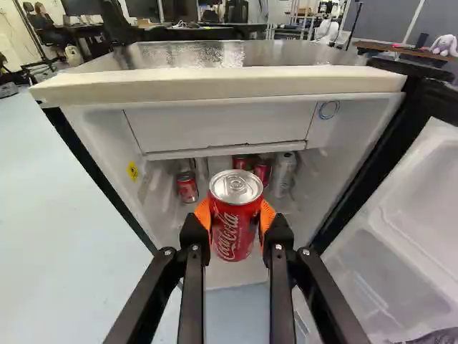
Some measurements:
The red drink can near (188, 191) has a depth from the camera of twenty inches.
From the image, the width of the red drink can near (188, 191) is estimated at two inches.
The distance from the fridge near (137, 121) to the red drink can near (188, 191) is eleven inches.
